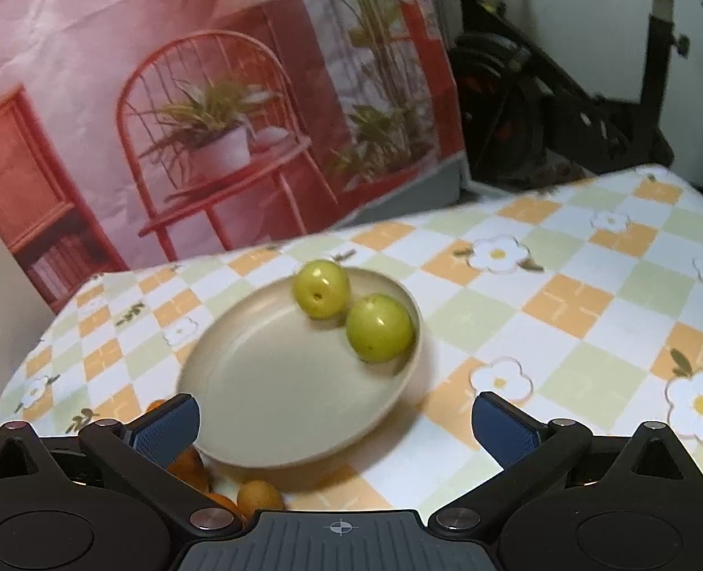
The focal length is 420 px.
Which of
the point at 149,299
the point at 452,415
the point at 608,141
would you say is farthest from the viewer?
the point at 608,141

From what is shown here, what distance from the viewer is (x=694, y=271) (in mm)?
260

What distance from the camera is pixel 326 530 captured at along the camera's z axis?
55 millimetres

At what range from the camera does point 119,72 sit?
26.94 inches

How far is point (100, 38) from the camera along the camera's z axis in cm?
62.9

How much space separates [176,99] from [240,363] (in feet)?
2.289

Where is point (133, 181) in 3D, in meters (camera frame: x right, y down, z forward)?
(-0.465, -0.227, 0.796)

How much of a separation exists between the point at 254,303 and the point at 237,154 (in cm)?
64.0

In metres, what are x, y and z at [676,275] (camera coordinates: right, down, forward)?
(0.266, -0.011, 0.266)

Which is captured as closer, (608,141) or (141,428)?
(141,428)

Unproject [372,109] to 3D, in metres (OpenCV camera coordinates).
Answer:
(0.059, -0.468, 1.048)

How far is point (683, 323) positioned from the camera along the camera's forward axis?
0.230m

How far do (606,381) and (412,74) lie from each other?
105.8 centimetres

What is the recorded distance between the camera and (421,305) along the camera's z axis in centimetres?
33.9

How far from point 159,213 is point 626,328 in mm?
889

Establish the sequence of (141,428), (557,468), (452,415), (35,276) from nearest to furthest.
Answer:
(557,468), (141,428), (452,415), (35,276)

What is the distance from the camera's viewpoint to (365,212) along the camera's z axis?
1.159 m

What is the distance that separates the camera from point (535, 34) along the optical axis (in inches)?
44.84

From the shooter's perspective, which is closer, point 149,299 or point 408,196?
point 149,299

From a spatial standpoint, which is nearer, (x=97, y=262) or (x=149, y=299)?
(x=149, y=299)

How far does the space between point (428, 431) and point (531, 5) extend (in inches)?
56.49

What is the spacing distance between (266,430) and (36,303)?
1.127 m

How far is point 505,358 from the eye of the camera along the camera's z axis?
269 millimetres
